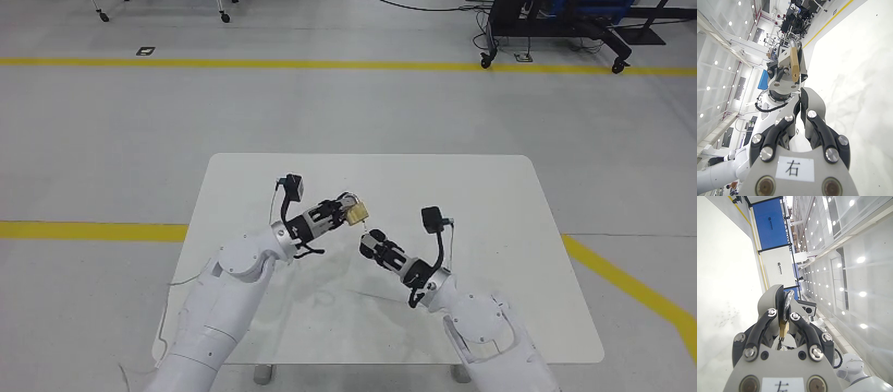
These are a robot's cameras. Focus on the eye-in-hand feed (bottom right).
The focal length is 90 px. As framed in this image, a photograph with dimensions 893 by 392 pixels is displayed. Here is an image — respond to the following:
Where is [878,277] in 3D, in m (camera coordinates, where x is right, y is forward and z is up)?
(4.984, 5.450, 0.961)

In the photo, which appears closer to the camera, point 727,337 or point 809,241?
point 727,337

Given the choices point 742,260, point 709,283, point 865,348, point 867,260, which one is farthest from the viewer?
point 865,348

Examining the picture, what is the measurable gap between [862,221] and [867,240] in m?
1.367

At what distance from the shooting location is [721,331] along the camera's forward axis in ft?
0.739

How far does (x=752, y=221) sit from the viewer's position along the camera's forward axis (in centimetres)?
259.1

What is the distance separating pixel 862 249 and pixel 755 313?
7845mm

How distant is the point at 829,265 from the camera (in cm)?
881.4

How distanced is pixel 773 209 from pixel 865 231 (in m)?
5.872

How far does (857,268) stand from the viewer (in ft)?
21.932

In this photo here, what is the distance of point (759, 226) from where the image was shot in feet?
8.714

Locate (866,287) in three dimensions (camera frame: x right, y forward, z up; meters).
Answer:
(4.873, 6.360, 0.461)

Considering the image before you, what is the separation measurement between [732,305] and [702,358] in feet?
0.543

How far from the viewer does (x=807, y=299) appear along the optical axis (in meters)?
10.258

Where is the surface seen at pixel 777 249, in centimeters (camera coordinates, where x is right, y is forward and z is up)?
(-57.8, 287.4, 146.1)

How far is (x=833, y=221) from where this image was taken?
6.817 m

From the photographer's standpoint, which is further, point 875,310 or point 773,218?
point 875,310

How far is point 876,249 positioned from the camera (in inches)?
205.08

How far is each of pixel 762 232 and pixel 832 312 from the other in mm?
9263

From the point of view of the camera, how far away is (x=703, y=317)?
0.178m

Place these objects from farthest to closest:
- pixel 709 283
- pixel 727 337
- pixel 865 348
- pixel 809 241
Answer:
pixel 809 241, pixel 865 348, pixel 727 337, pixel 709 283

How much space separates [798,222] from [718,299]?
10.926m

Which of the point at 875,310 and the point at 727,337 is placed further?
the point at 875,310
